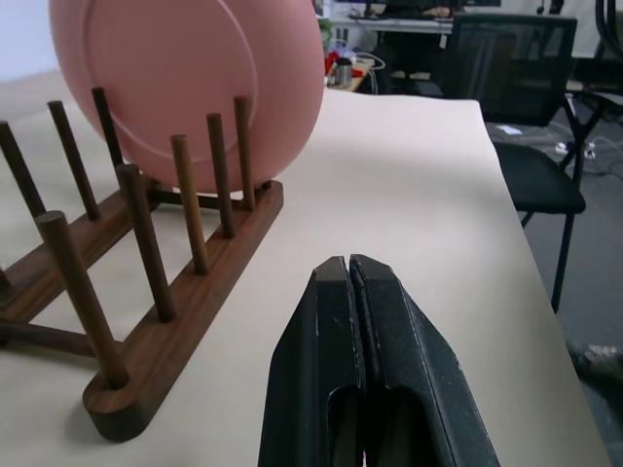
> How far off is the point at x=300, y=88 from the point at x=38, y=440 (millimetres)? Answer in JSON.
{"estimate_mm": 220}
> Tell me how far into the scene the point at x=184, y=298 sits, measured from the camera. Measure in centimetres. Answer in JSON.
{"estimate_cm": 19.9}
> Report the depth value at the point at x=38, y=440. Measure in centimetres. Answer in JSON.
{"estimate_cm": 15.5}
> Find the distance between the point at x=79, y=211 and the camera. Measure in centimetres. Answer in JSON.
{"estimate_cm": 30.2}
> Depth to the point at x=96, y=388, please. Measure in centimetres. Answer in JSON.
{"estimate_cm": 15.3}
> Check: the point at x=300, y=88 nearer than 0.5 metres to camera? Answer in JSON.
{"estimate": true}
